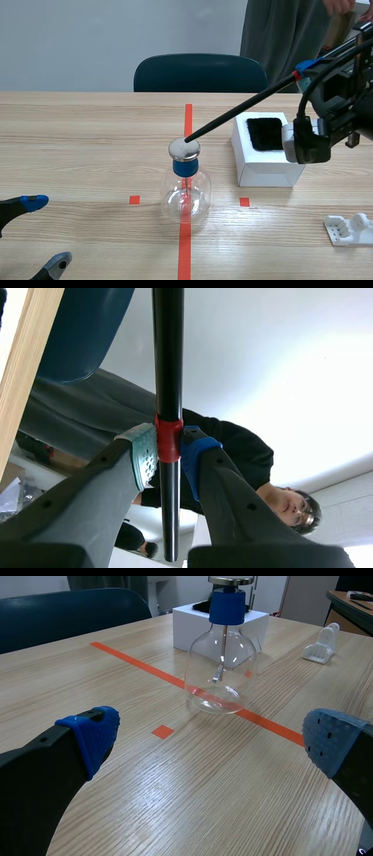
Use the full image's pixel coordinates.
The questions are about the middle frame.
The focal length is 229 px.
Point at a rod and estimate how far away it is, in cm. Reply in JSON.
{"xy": [167, 358], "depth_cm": 10.1}
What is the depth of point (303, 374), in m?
1.365
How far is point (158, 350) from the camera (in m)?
0.100
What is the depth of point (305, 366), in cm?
132.9
